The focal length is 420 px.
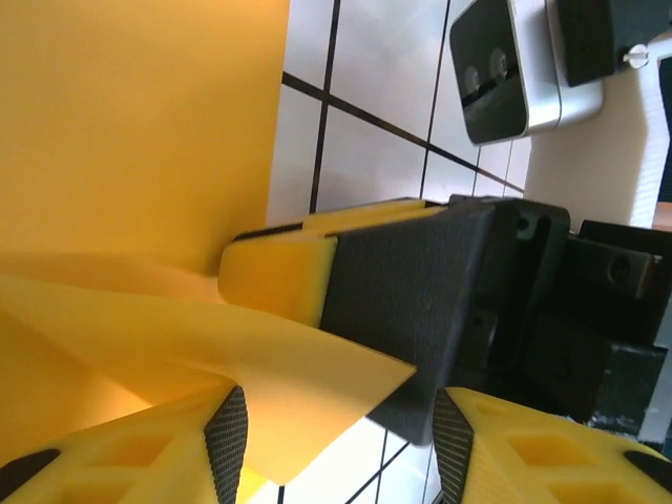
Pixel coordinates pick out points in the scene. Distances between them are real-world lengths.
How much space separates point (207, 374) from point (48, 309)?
0.036 m

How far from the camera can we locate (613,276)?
0.091m

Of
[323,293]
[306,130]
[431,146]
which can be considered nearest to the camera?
[323,293]

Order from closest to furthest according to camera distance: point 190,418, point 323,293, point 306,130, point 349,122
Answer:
point 190,418
point 323,293
point 306,130
point 349,122

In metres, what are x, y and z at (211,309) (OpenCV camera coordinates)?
(-0.026, 0.011, 0.087)

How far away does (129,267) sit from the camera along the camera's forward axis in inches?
3.99

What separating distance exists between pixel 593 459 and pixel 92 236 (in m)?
0.104

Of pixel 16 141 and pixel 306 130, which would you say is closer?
pixel 16 141

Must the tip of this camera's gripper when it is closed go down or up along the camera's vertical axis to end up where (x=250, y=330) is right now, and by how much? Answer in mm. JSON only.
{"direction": "up", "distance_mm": 18}

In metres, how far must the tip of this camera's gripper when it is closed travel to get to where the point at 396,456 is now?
0.215

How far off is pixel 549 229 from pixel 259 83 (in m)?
0.091

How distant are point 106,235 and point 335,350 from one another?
0.059 m

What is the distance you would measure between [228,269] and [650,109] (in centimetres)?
11.5

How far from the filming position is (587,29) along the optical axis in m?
0.099

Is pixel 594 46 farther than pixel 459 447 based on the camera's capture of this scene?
Yes

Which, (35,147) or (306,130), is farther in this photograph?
(306,130)

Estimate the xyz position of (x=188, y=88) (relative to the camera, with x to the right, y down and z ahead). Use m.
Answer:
(-0.037, -0.042, 0.106)

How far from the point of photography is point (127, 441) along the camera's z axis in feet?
0.230

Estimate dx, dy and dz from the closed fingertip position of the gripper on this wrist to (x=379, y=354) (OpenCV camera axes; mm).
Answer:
(9, -12, 0)

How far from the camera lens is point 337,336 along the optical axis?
3.61 inches

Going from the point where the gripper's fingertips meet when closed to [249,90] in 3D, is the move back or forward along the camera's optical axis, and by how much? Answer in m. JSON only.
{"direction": "forward", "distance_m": 0.029}

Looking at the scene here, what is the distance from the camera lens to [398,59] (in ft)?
0.627

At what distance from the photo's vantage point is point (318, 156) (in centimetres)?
15.5

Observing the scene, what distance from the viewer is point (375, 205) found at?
144mm

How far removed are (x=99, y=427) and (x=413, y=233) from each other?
71mm

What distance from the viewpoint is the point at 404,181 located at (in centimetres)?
21.7

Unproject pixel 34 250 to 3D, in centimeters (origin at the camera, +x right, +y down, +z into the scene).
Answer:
(-6.1, -0.1, 8.4)
